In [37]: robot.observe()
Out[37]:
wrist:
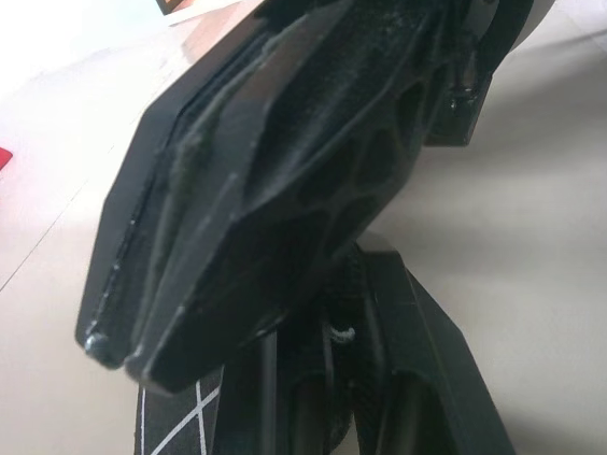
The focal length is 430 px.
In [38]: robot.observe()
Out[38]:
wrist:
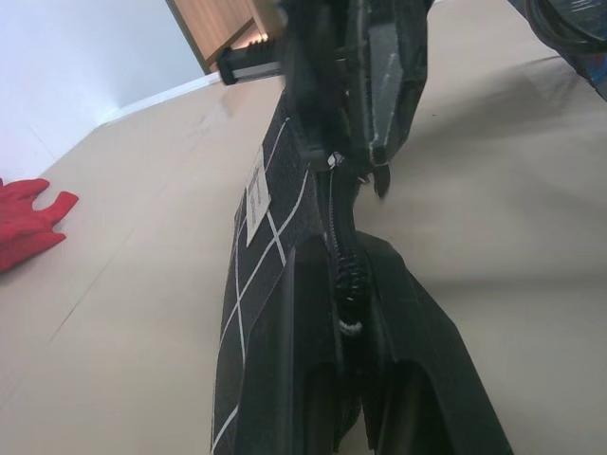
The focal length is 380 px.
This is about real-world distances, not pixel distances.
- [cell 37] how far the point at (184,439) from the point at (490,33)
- 0.099 m
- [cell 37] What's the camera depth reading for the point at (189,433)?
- 0.069 m
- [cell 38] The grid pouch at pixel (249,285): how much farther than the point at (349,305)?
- 0.076 m
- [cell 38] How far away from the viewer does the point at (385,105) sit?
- 0.076 m
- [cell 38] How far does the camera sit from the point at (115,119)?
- 0.839 m
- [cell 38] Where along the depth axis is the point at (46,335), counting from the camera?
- 0.287 m
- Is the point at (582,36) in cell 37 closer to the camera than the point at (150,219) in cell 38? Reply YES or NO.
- YES
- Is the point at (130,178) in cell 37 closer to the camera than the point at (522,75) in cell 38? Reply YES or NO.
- YES
